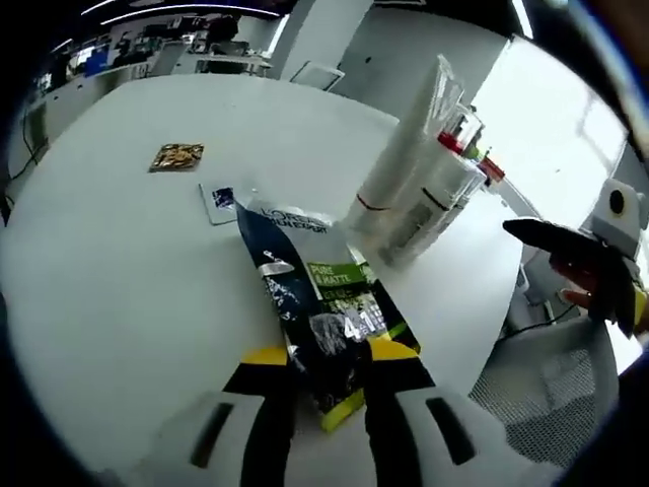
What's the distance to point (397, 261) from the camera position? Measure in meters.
0.204
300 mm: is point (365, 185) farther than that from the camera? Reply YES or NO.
NO.
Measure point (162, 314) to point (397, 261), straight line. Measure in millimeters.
204
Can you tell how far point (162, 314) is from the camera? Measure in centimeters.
10.1
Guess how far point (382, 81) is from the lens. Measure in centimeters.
234.0
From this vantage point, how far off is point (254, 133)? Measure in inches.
11.7
